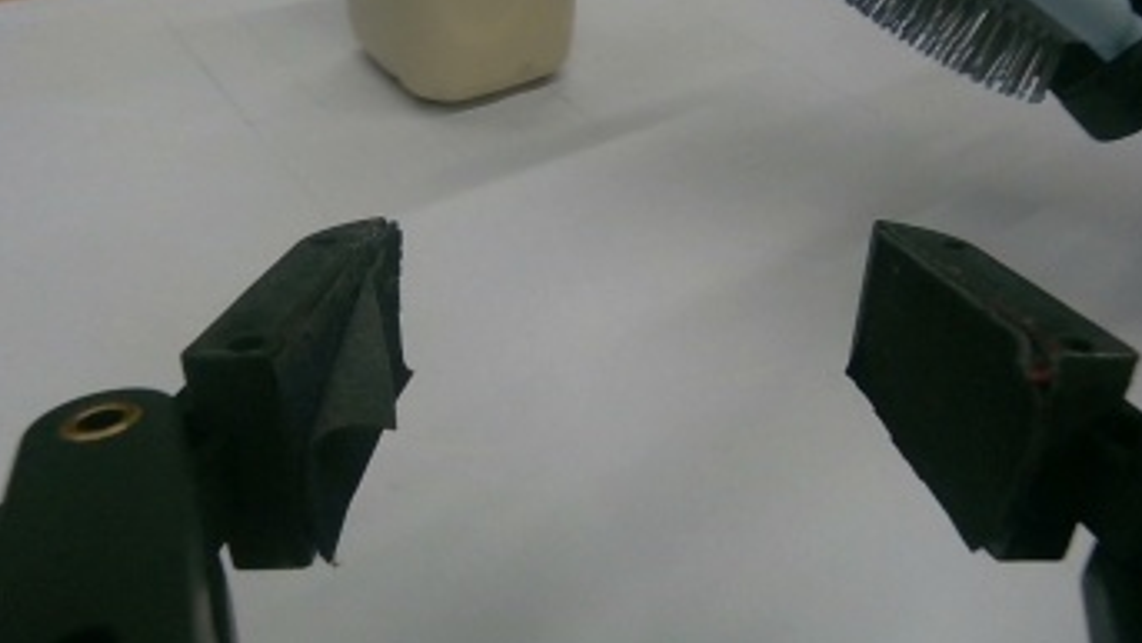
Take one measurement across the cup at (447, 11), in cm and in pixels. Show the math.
Actual size: about 9.4 cm
Edges: (351, 11), (574, 11)
Apparent size = 574 - 351 = 223 px
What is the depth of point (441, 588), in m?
0.17
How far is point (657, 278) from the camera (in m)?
0.25
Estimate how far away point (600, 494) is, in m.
0.19
